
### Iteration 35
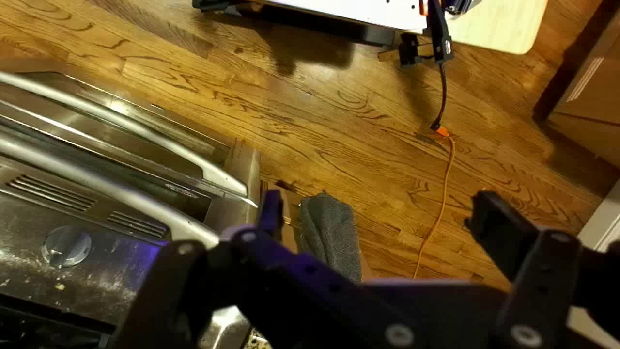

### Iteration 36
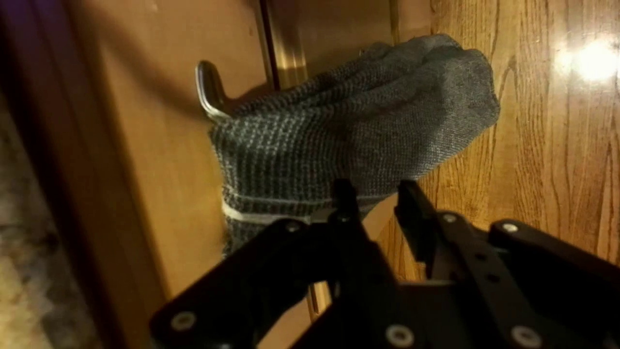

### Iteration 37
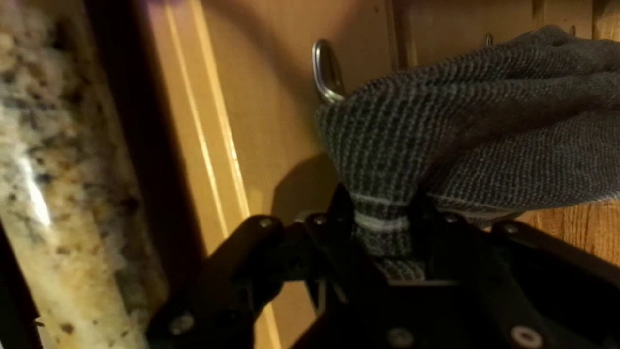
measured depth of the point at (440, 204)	0.17 m
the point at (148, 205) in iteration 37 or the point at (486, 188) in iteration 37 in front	The point at (148, 205) in iteration 37
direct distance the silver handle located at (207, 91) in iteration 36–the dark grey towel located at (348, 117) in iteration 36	0.08 m
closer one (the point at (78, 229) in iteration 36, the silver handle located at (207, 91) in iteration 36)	The point at (78, 229) in iteration 36
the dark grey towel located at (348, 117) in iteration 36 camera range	0.20 m
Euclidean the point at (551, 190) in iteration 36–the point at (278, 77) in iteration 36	0.88 m
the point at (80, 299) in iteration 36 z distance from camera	0.11 m
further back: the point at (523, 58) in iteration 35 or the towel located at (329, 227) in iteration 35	The point at (523, 58) in iteration 35
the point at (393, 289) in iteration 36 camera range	0.08 m
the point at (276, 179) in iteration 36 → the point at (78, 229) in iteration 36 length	0.08 m
